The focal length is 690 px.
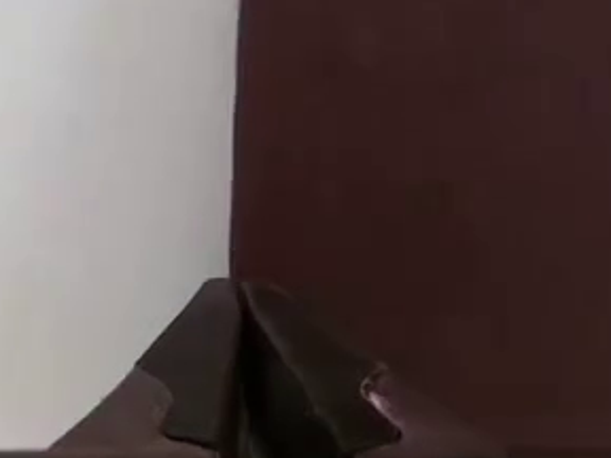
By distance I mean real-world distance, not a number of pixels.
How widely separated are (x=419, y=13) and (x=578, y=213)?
6.0 centimetres

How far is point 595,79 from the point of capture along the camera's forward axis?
176 millimetres

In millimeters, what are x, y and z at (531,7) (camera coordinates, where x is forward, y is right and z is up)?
(174, 53, 53)

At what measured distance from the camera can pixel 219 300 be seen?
97 millimetres

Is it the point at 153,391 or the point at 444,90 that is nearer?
the point at 153,391

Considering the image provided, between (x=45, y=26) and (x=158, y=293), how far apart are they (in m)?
0.08

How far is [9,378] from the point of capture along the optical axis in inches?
7.02

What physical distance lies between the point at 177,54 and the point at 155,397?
131 millimetres

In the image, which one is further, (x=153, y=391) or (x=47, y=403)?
(x=47, y=403)

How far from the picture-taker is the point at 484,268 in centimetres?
17.1

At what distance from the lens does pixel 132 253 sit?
0.18 meters

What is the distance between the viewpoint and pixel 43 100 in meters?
0.18

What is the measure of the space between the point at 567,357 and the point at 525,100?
0.06 meters

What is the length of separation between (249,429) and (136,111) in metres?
0.11

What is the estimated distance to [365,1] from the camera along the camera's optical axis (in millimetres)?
169

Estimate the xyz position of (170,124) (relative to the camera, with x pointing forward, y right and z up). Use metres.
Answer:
(0.181, -0.036, 0.028)

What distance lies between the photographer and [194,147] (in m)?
0.18

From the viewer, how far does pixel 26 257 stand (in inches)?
7.04

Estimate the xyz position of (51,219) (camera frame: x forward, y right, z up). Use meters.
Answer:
(0.179, -0.069, 0.002)
